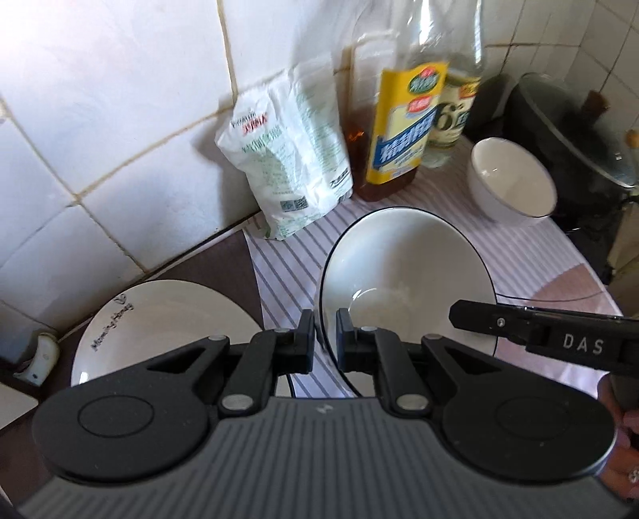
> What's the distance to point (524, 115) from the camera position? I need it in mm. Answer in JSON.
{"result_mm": 306}
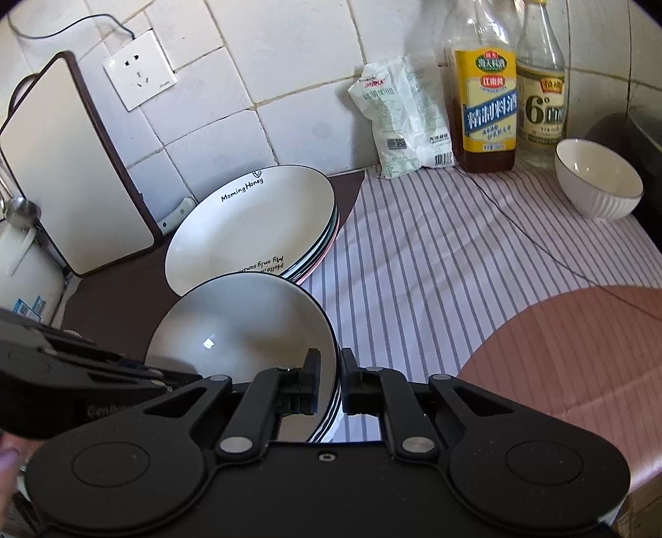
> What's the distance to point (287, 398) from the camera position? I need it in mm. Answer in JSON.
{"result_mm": 94}
